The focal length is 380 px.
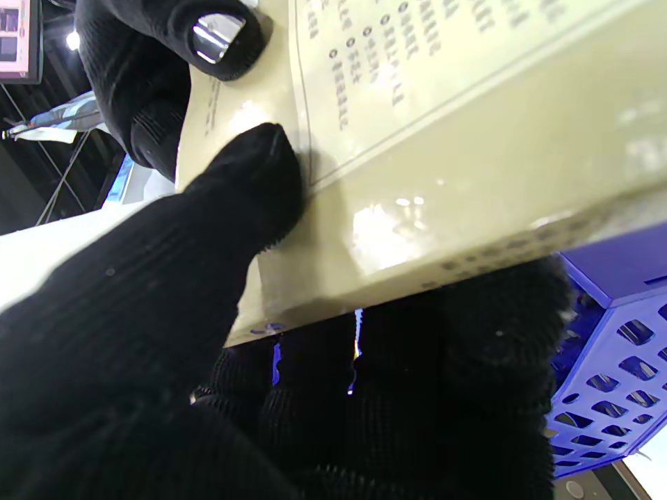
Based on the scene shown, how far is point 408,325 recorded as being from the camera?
9.9cm

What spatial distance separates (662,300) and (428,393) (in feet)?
0.487

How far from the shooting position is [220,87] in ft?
0.413

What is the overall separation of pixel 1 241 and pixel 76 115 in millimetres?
691

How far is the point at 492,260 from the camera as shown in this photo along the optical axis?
7.0cm

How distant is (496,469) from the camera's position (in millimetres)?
85

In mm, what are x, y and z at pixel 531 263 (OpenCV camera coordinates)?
(37, 3, 73)

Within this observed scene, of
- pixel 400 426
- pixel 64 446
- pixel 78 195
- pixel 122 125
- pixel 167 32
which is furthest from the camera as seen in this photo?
pixel 78 195

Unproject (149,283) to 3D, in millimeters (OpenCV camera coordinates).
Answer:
(-29, 5, 58)

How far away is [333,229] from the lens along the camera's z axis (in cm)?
8.7

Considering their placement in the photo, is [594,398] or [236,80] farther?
[594,398]

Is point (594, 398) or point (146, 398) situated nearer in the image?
point (146, 398)

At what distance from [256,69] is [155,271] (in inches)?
3.23

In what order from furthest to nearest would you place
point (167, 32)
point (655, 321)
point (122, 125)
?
point (655, 321)
point (122, 125)
point (167, 32)

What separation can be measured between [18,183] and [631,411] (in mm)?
4914

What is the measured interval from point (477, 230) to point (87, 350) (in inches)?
2.52

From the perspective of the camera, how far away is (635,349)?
20.5 centimetres

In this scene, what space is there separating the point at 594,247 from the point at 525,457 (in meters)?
0.138

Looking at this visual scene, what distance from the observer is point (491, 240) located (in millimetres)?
66

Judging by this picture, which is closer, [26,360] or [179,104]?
[26,360]

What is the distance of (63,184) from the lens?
4.699 meters

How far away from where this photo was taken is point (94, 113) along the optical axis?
1542 mm

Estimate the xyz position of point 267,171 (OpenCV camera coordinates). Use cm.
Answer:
(-1.5, -1.7, 8.3)
